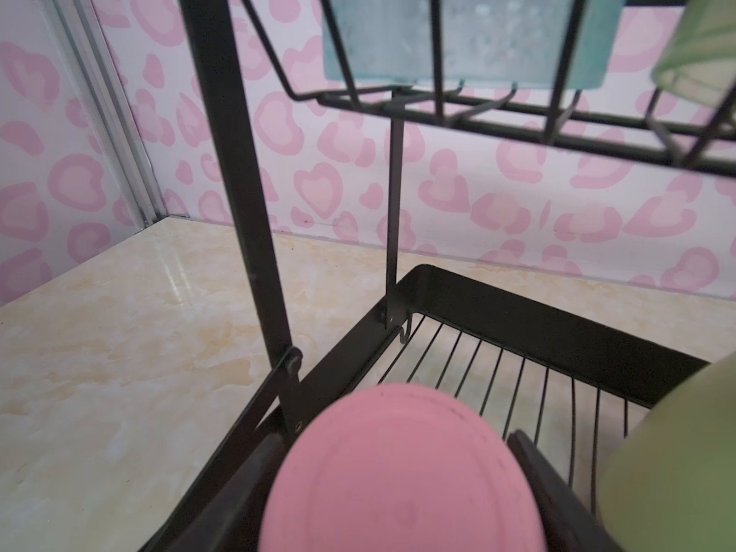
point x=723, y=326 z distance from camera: 29.4 cm
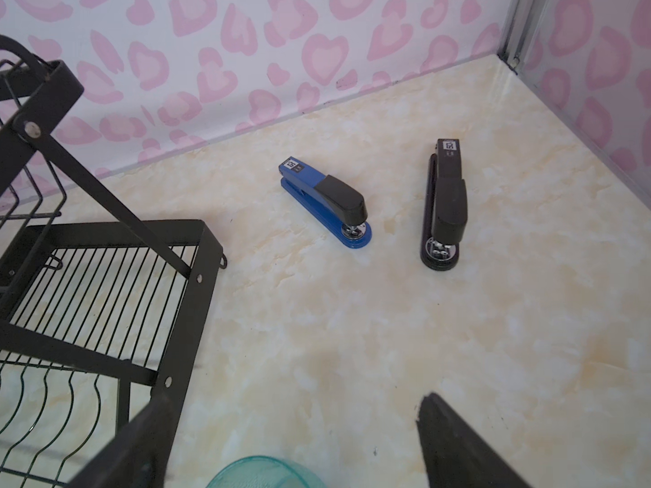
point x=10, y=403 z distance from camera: 29.5 cm
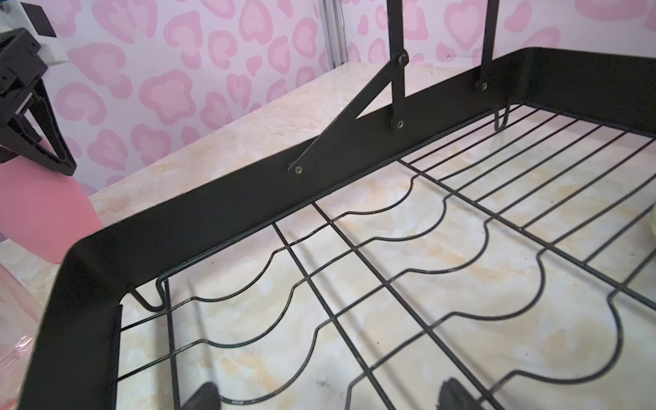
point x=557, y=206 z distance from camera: 21.9 cm
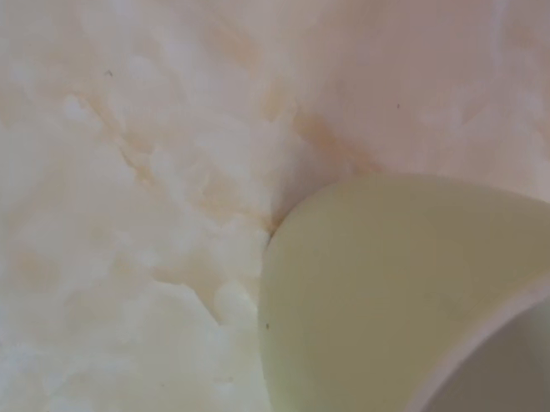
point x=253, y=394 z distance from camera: 18.7 cm
